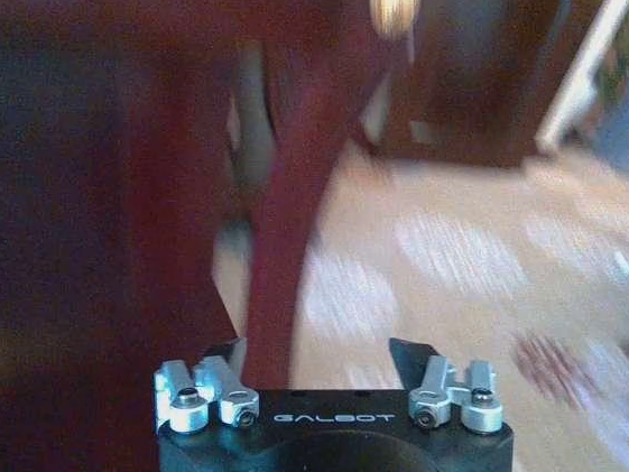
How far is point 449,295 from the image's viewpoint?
4.190 feet

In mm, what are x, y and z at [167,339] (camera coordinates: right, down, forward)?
(-279, 196, 817)

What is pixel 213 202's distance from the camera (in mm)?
828

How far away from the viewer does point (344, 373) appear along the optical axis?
0.947m

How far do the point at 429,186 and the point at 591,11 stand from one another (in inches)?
38.58

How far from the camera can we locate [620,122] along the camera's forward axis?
110.84 inches

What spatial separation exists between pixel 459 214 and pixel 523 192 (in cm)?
56.5

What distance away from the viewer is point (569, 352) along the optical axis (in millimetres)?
1170

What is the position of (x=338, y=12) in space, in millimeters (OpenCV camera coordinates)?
(16, -154, 307)

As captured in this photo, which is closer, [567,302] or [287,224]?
[287,224]

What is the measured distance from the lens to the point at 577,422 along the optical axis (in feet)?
3.173

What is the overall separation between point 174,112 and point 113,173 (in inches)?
5.73

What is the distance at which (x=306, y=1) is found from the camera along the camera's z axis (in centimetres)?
29.3

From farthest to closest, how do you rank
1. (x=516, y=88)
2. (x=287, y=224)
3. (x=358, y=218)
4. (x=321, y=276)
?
(x=516, y=88) → (x=358, y=218) → (x=321, y=276) → (x=287, y=224)

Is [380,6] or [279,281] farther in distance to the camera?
[279,281]

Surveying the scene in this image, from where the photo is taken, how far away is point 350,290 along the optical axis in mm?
1203

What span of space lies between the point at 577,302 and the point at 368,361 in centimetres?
81.5

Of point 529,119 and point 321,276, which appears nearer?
point 321,276

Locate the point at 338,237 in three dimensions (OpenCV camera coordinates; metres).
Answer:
(0.075, 0.004, 1.427)

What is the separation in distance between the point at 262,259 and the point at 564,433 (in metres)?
0.838

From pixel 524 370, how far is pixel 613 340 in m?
0.387

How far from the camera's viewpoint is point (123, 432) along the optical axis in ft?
2.142

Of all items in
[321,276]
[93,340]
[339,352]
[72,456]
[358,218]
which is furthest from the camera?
[358,218]
